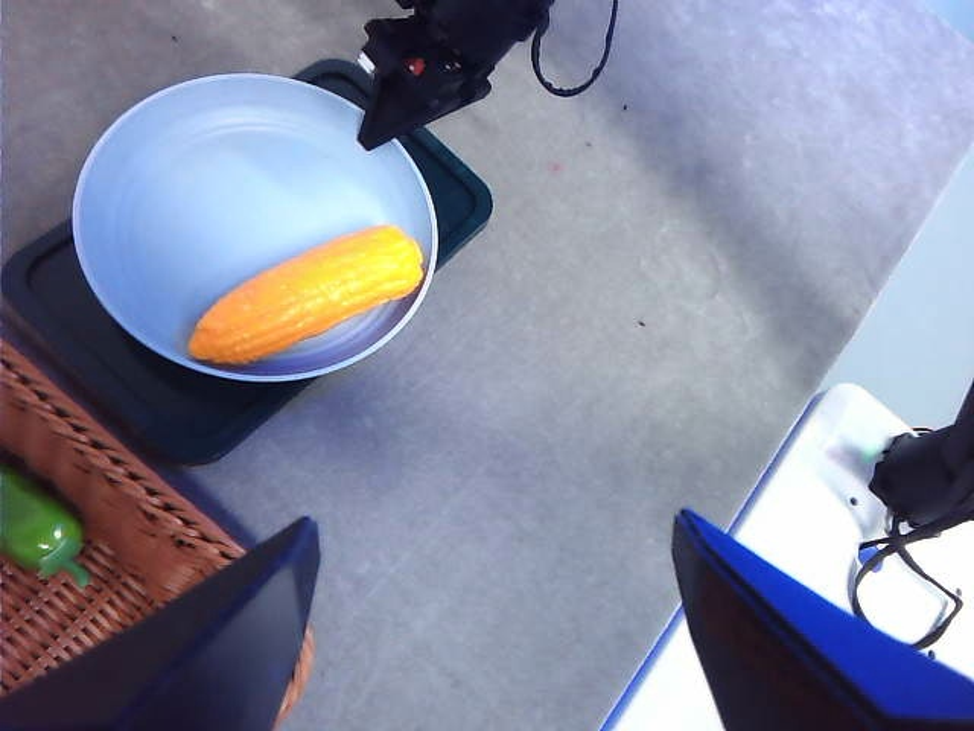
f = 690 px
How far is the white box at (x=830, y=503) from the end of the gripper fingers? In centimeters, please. 43 centimeters
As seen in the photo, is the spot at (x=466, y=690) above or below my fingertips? below
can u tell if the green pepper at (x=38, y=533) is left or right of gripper left
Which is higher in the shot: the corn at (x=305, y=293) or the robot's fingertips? the corn at (x=305, y=293)
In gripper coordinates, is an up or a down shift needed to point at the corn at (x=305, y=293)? down
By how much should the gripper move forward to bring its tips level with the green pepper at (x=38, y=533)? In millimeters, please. 164 millimeters
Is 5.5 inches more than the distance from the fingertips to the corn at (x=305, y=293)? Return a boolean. false
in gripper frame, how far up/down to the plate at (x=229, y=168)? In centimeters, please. 3 centimeters up
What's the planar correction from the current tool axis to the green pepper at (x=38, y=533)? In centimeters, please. 21 centimeters left and 11 centimeters down
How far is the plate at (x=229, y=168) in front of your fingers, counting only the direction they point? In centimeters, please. 36 centimeters
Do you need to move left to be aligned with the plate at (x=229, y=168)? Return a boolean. true
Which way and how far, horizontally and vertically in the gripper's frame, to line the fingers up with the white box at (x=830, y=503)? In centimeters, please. 23 centimeters right and 19 centimeters down
